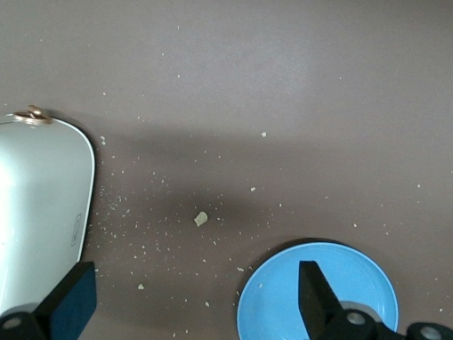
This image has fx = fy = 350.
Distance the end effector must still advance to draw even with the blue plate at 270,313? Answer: 26.2 cm
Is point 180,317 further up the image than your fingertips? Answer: no
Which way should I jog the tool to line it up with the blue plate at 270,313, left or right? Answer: right
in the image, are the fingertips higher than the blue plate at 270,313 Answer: yes
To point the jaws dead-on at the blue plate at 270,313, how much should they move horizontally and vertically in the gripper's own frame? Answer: 7.5 cm right; 18.7 cm down
